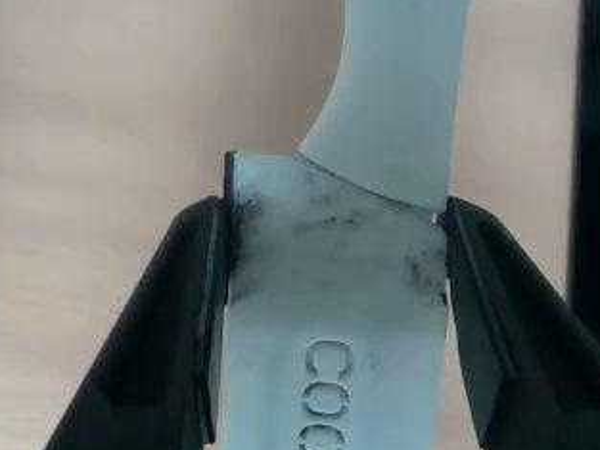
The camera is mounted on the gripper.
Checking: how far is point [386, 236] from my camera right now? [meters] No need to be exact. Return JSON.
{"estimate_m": 0.13}
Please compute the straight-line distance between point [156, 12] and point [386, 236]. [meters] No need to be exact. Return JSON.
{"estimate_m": 0.35}
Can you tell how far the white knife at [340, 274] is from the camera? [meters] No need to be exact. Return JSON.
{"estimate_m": 0.13}
